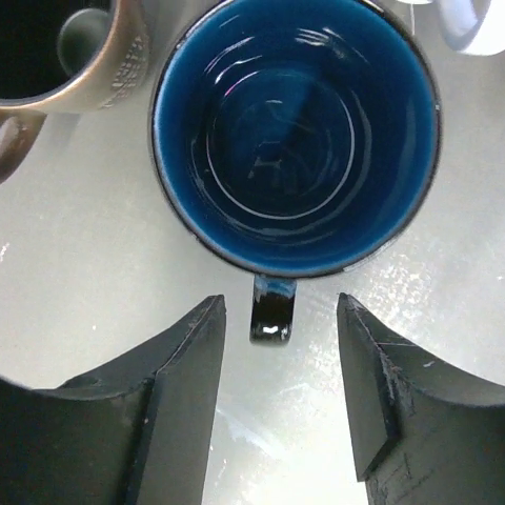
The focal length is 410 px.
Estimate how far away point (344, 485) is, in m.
0.253
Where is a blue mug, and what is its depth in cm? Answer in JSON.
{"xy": [293, 132], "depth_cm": 17.5}
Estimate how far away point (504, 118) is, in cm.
20.9
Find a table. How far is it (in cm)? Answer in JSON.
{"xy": [61, 274], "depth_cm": 21.4}
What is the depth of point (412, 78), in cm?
12.4
